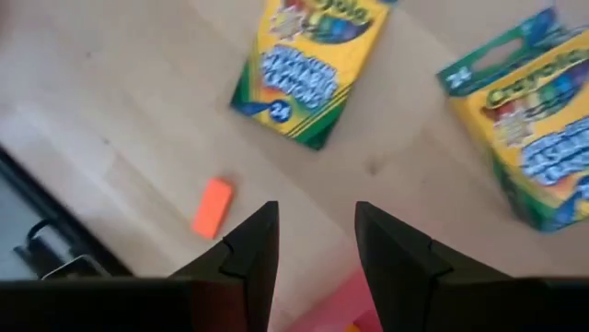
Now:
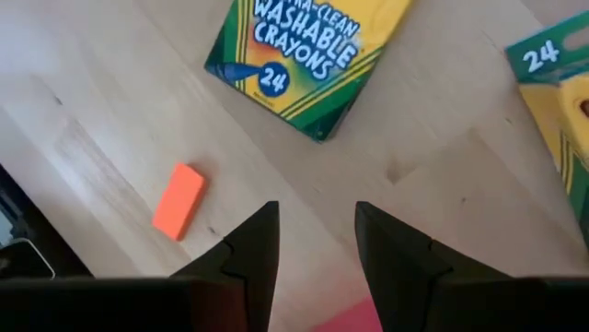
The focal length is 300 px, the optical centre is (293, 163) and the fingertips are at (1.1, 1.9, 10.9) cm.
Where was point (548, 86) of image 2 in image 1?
[463, 98]
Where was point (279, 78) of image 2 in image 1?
[284, 110]
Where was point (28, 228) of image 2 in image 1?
[86, 246]
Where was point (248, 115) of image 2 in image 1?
[263, 138]
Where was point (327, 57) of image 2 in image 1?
[316, 92]
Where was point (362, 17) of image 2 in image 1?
[338, 63]
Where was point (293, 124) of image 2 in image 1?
[296, 140]
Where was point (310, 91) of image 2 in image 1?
[307, 117]
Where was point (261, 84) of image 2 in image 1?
[272, 115]
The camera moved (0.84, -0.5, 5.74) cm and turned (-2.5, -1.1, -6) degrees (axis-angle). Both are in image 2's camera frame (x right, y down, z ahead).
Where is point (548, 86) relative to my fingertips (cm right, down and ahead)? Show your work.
In image 1: (463, 98)
Lens distortion: small
With the camera's turn undone = (463, 98) rotated by (2.5, 1.1, 6) degrees = (479, 102)
Parallax in x = 479 - 548 = -69 px
Pixels from centre = 479 - 293 = 186 px
Depth = (focal length · move right - pixels from centre · move ahead) / parallax = (300 · 0.84 - 186 · 5.74) / (-69) = (252 - 1067.64) / (-69) = -815.64 / (-69) = 11.8 cm
Right of the camera = (x - centre x) · depth / focal length = (548 - 293) · 11.8 / 300 = 10.0 cm
Down from the camera = (y - centre y) · depth / focal length = (86 - 163) · 11.8 / 300 = -3.0 cm
Offset = (right, down, depth) - fingertips = (10.0, -3.0, 11.8) - (1.1, 1.9, 10.9) = (8.9, -4.9, 0.9) cm
Would the fingertips close on that exact spot? no
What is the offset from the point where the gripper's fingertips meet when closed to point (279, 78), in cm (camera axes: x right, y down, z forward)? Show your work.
In image 1: (284, 110)
Lens distortion: small
With the camera's turn undone = (284, 110) rotated by (2.5, 1.1, 6) degrees = (296, 96)
Parallax in y = 96 - 78 = 18 px
Pixels from centre = 96 - 163 = -67 px
Depth = (focal length · move down - pixels from centre · move ahead) / parallax = (300 · (-0.5) - (-67) · 5.74) / 18 = (-150 - (-384.58)) / 18 = 234.58 / 18 = 13.0 cm
Right of the camera = (x - centre x) · depth / focal length = (279 - 293) · 13.0 / 300 = -0.6 cm
Down from the camera = (y - centre y) · depth / focal length = (78 - 163) · 13.0 / 300 = -3.7 cm
Offset = (right, down, depth) - fingertips = (-0.6, -3.7, 13.0) - (1.1, 1.9, 10.9) = (-1.7, -5.6, 2.1) cm
Would the fingertips close on that exact spot? no
